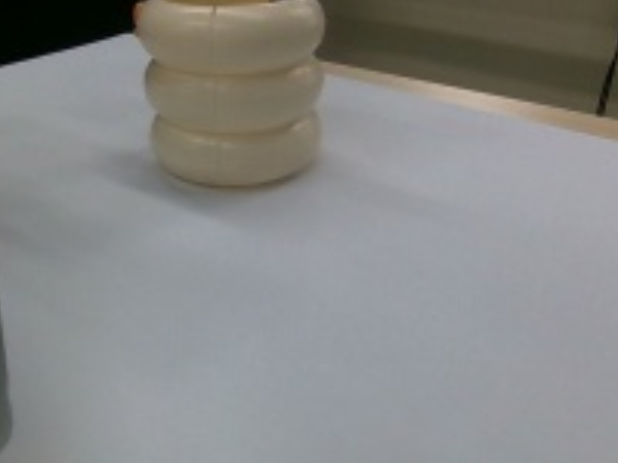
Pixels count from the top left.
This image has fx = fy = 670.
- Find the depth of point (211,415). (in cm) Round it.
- 23 cm.
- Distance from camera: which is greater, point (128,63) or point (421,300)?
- Point (128,63).
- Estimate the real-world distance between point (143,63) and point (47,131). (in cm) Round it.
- 18 cm.
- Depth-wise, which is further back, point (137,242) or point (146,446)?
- Point (137,242).
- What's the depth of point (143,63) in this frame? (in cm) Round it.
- 62 cm.
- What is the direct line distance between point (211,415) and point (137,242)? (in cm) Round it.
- 13 cm.
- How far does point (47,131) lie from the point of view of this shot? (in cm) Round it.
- 47 cm.
